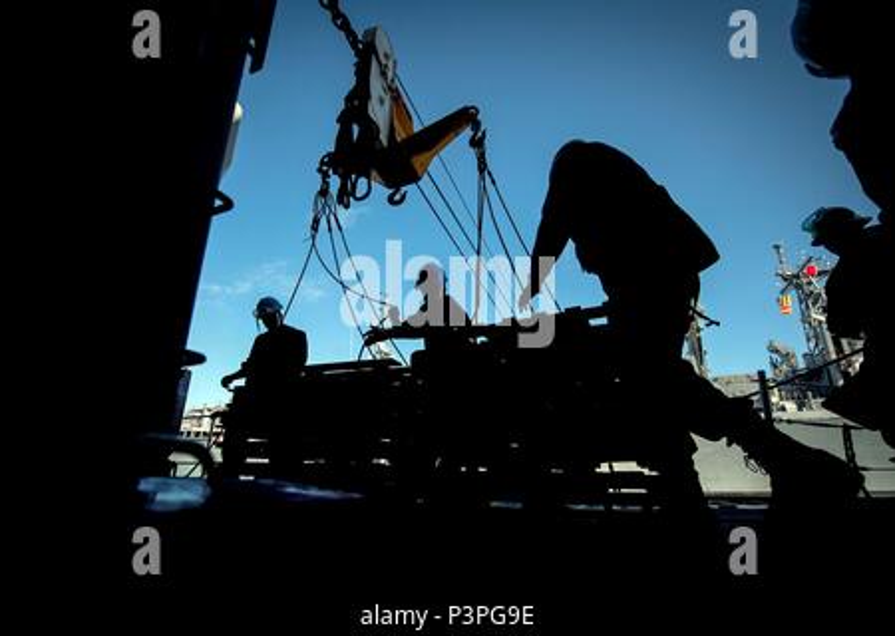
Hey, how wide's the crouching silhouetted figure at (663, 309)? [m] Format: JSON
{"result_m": 0.4}
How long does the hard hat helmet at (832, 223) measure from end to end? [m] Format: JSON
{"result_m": 0.3}
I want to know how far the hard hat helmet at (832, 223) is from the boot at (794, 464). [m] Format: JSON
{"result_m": 1.2}
